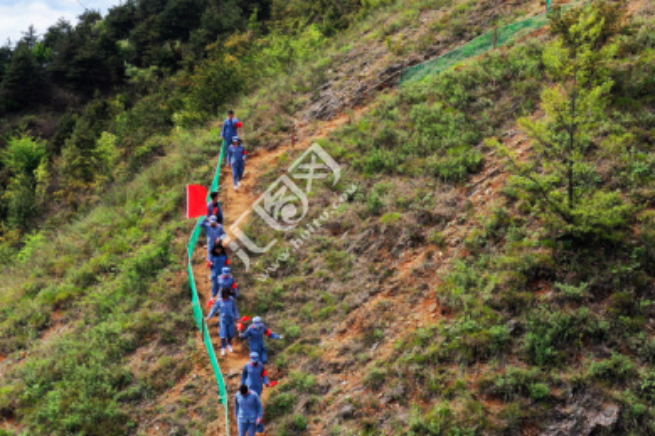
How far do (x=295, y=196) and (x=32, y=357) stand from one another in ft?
24.4

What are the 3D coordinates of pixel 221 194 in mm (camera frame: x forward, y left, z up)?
(19398, 3013, 666)

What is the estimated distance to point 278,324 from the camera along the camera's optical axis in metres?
13.7

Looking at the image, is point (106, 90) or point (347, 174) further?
point (106, 90)

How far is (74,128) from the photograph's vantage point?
36689 mm

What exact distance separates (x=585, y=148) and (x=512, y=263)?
3.14 m

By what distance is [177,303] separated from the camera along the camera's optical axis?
15756 mm

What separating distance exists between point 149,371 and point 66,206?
15774 millimetres

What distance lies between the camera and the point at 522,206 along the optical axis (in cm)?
1307

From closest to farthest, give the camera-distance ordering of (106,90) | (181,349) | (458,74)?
1. (181,349)
2. (458,74)
3. (106,90)

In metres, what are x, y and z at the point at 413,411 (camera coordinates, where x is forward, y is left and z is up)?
(10.50, -1.25, -2.88)

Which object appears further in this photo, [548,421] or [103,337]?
[103,337]

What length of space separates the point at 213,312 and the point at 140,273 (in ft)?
13.2

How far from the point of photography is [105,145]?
104 feet

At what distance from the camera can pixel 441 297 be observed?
1212cm

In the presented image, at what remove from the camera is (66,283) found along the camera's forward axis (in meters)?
18.9

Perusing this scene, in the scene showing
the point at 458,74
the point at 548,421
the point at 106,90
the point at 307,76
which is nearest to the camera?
the point at 548,421

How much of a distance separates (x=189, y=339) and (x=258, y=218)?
384cm

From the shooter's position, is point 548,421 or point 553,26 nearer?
point 548,421

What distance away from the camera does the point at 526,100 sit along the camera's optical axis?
52.5 feet

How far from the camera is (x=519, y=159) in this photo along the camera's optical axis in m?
14.2

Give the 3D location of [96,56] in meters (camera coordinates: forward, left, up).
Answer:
(44.53, 15.11, 10.54)

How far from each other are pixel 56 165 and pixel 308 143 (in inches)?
743
